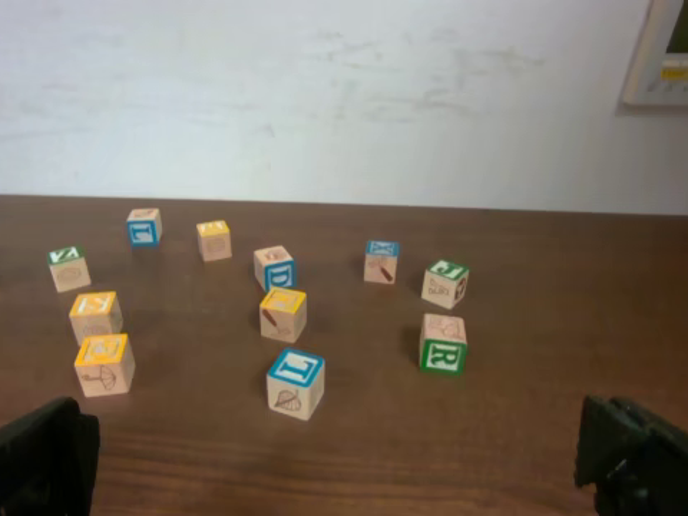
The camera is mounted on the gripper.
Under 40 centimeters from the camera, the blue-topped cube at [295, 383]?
Yes
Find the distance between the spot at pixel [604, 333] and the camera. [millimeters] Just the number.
413
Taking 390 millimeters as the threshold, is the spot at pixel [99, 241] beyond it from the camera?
Yes
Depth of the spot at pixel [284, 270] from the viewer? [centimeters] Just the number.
43.6
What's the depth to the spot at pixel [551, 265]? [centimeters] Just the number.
51.4
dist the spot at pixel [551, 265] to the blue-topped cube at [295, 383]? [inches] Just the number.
13.4
